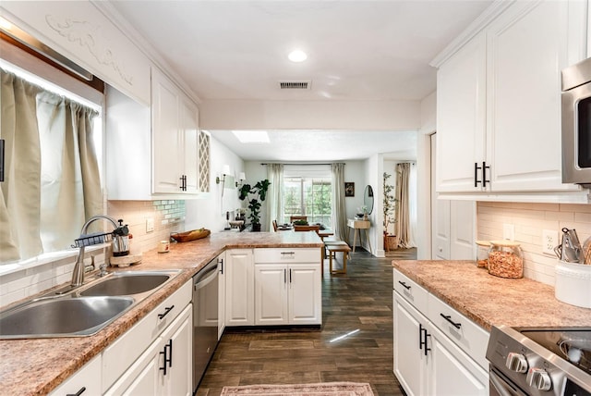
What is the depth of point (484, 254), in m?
1.727
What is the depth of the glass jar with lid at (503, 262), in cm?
153.1
